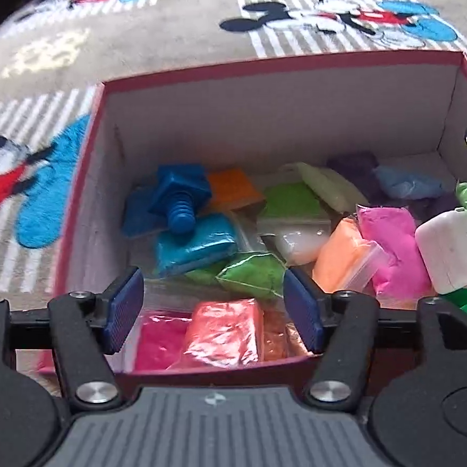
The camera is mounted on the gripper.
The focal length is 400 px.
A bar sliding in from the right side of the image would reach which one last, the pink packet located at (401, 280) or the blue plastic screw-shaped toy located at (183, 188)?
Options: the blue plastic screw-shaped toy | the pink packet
the blue plastic screw-shaped toy
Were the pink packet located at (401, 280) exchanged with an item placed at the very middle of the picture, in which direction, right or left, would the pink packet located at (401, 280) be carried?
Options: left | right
left
